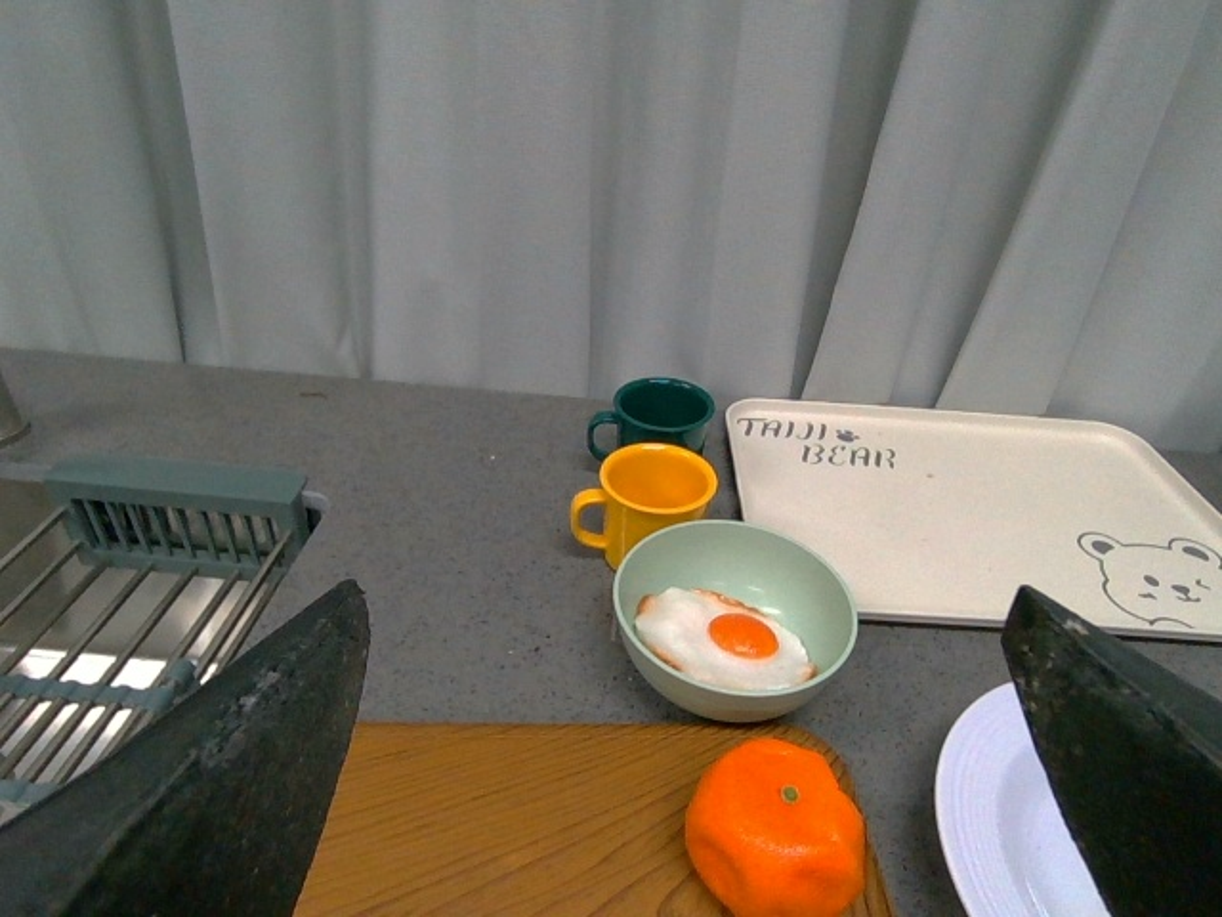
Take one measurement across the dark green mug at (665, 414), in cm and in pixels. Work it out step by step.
Actual span ~ 9.3 cm
Opposite edges: (591, 421), (712, 411)
Span in the image = sqrt((712 - 591)**2 + (421 - 411)**2) = 121 px
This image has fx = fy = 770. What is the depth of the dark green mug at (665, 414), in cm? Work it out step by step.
Depth = focal length * actual span / span in the image = 770 * 9.3 / 121 = 59.2 cm
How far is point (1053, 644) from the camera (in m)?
0.09
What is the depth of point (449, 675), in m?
0.43
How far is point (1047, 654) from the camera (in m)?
0.09
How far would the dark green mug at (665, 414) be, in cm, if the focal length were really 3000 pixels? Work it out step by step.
Depth = focal length * actual span / span in the image = 3000 * 9.3 / 121 = 230.6 cm
